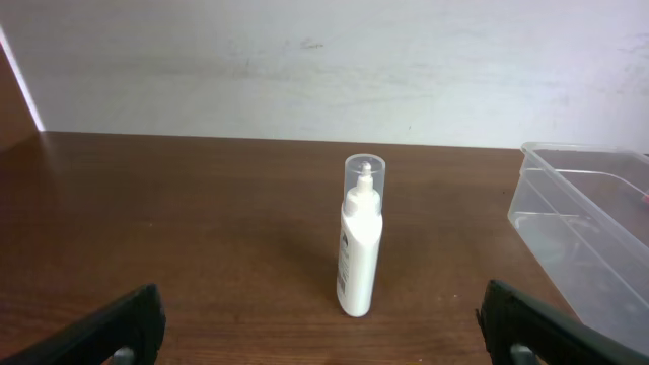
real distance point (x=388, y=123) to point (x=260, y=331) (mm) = 439
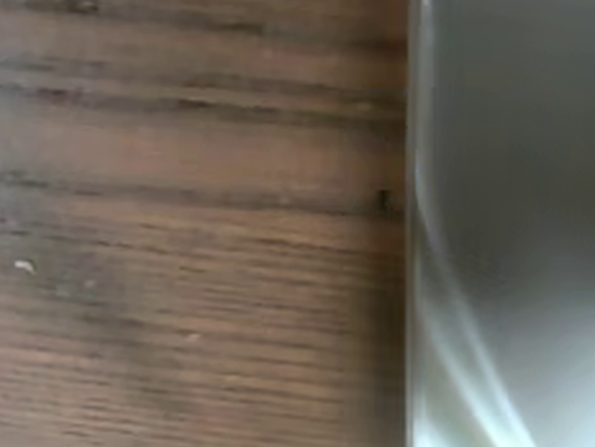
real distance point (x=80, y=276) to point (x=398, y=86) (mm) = 46
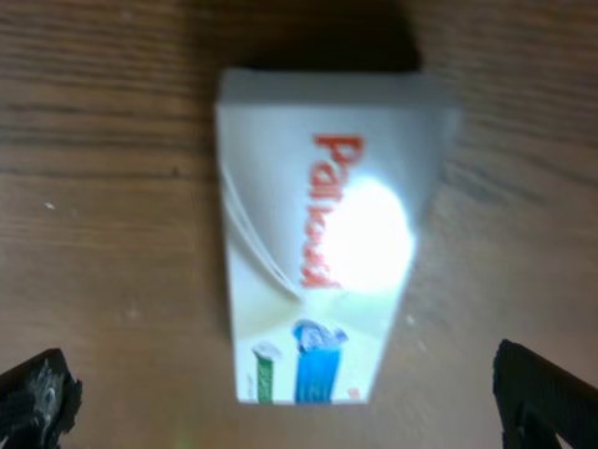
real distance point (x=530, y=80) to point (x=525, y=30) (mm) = 13
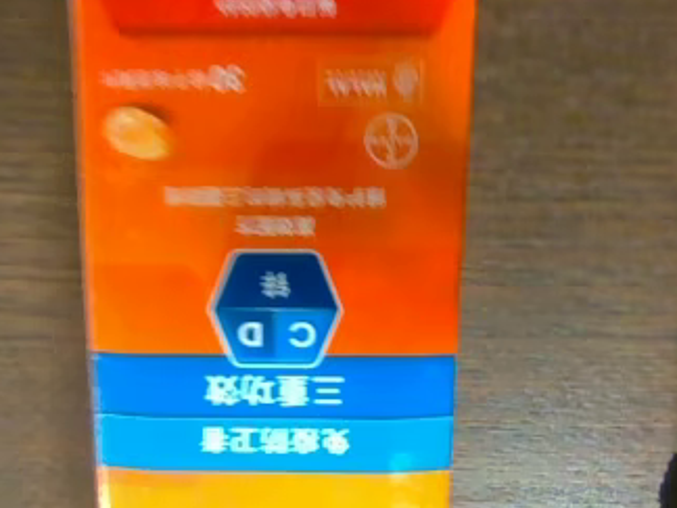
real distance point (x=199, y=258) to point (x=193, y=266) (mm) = 2
